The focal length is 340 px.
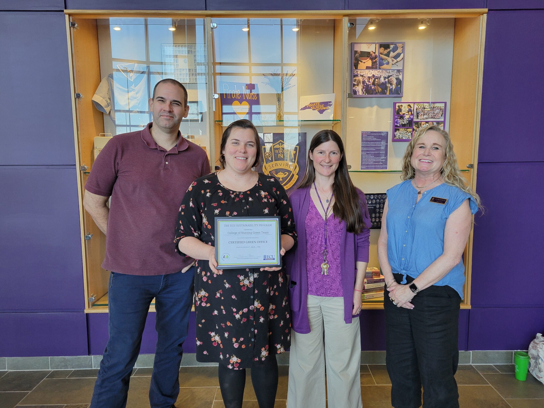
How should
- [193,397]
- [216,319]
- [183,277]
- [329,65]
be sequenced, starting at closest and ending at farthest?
[216,319]
[183,277]
[193,397]
[329,65]

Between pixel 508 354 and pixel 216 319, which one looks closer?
pixel 216 319

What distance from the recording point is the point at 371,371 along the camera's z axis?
2.73 m

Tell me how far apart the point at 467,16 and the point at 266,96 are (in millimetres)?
1655

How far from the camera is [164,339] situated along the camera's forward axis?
2.13 m

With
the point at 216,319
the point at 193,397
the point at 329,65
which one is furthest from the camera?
the point at 329,65

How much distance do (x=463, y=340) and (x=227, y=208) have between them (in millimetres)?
2411

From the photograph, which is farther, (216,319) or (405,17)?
(405,17)

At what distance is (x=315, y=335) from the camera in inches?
76.2

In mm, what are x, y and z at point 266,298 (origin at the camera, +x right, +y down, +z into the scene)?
(-28, 472, 1679)

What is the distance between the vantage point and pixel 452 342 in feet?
5.85

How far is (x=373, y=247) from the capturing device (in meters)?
3.18

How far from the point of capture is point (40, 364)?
276cm

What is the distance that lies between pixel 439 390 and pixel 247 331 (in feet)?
3.54

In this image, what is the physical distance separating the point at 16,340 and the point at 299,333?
240 cm

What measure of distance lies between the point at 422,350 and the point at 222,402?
145 centimetres

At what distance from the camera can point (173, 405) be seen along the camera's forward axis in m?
2.30

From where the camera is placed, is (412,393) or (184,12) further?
(184,12)

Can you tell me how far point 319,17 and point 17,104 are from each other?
2398 mm

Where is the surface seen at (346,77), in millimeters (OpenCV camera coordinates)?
(574, -980, 2604)

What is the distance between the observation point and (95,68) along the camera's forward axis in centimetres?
282

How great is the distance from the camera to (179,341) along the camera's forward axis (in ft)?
7.01

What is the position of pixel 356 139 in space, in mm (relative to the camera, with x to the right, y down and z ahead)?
(751, -573, 2992)
